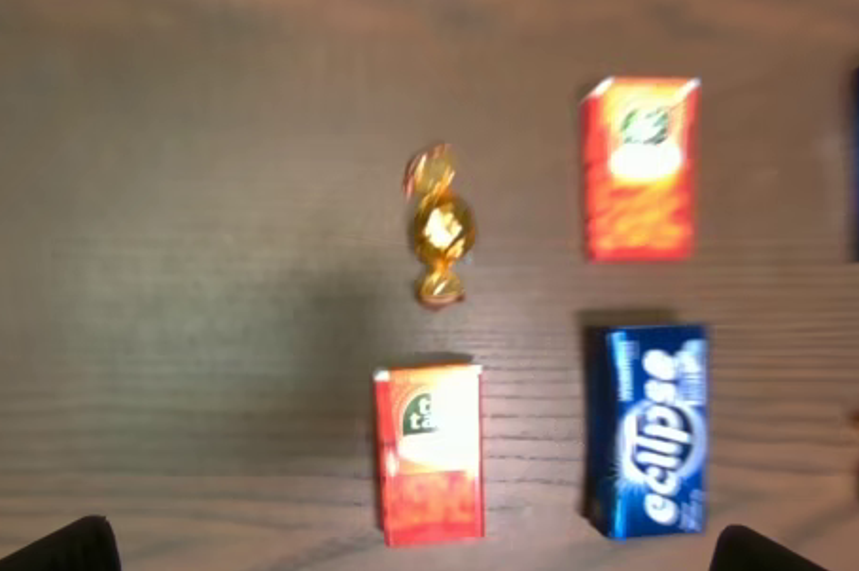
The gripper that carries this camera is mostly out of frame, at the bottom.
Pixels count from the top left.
L/R of the blue box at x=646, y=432 w.r.t. gripper: right
TCP lateral offset to the gold candy: right 6 mm
measured depth of the blue box: 210 mm
Fingers up or down in cam image for the gold candy: up
fingertips to the gold candy along approach axis: 141 mm
